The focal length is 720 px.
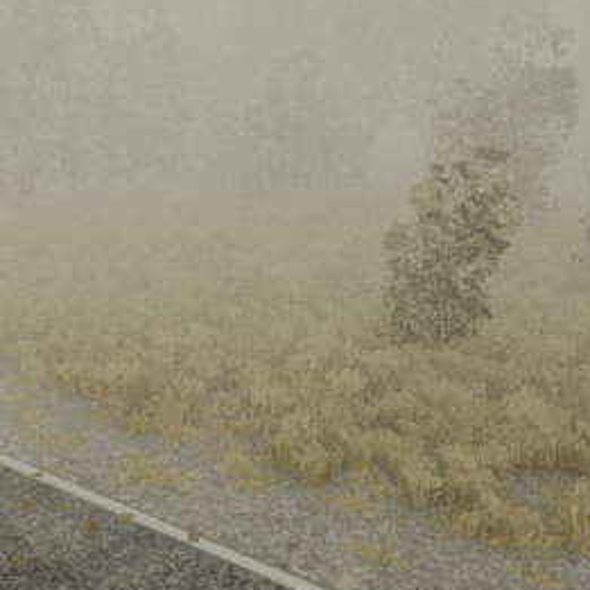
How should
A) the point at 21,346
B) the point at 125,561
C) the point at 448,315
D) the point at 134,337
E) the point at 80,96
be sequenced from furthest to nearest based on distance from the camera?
1. the point at 80,96
2. the point at 134,337
3. the point at 448,315
4. the point at 21,346
5. the point at 125,561

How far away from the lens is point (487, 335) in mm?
12025

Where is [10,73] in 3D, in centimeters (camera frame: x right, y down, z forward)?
(-830, -639, 2048)

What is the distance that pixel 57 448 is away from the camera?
7.79 metres

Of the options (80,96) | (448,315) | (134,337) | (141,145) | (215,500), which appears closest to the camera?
(215,500)

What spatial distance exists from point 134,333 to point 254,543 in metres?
5.69

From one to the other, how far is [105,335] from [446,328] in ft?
16.5

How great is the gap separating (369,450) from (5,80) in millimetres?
16867

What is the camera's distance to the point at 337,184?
28626 millimetres

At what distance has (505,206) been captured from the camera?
33.4ft

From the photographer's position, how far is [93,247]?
658 inches

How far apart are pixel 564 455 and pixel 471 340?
2.84 m

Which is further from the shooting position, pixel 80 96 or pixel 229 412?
pixel 80 96

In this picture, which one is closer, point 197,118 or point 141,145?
point 141,145

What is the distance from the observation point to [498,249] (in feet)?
33.4

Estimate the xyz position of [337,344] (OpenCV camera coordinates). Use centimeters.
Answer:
(53, 76, 1071)

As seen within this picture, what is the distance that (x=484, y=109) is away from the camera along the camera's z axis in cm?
2121

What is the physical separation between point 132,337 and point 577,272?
9.88m

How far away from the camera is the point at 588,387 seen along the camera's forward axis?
1009 cm

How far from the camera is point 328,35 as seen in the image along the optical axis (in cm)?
2928

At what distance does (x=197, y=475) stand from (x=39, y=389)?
9.92ft

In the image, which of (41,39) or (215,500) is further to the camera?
(41,39)

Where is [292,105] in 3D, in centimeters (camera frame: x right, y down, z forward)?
(-33, -615, 2521)
